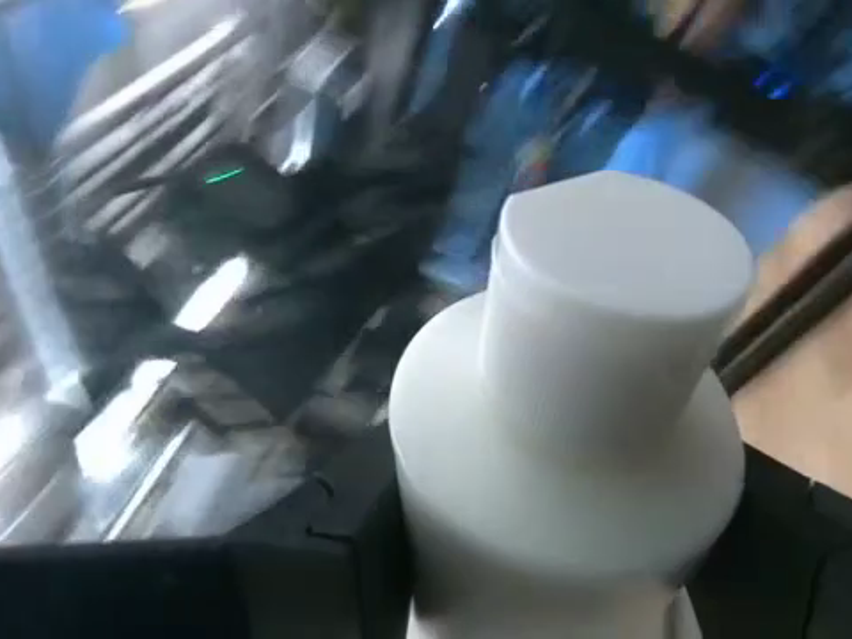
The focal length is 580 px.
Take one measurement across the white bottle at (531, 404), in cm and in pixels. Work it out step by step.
Physical span ~ 4.7 cm
Opposite edges: (389, 404), (728, 404)
Apparent span = 728 - 389 = 339 px
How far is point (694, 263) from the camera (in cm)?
6.2
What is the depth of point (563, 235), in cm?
6.3
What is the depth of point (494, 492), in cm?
6.7
